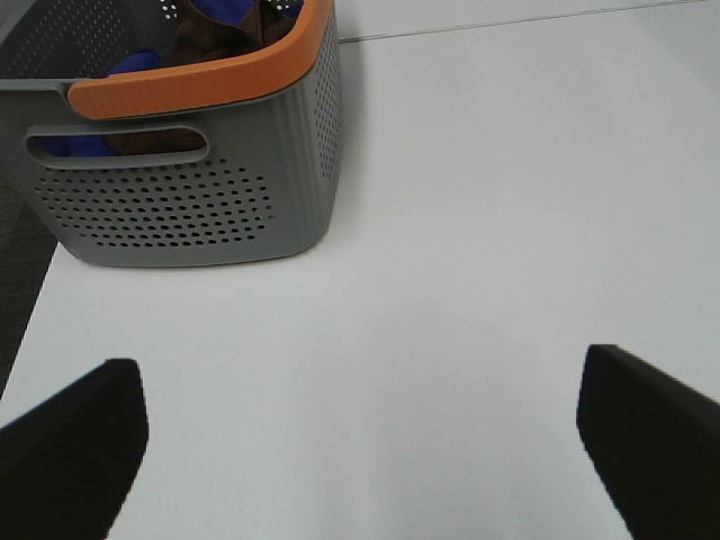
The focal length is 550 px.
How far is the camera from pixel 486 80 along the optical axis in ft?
2.036

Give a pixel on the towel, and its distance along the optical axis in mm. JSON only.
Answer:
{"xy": [213, 36], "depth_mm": 471}

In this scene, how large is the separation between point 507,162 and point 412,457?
29.6 centimetres

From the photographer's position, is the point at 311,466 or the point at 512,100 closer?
the point at 311,466

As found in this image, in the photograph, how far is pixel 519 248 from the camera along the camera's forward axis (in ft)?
1.514

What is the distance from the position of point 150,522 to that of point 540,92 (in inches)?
20.80

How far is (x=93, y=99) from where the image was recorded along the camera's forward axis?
0.322 metres

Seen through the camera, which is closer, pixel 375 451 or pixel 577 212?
pixel 375 451

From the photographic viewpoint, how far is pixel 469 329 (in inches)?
16.31

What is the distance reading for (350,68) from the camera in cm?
66.0

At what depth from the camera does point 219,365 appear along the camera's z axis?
41.2cm

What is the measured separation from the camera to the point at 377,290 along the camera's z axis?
44.4 centimetres

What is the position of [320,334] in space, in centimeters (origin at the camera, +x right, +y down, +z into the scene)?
(-2.9, 6.8, 42.2)

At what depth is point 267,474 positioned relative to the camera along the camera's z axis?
35.8cm

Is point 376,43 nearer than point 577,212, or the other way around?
point 577,212

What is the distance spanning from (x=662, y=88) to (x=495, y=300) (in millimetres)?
333

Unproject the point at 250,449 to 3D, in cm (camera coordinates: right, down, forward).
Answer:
(-7.1, 13.5, 36.9)

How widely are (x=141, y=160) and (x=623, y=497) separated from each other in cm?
34.2
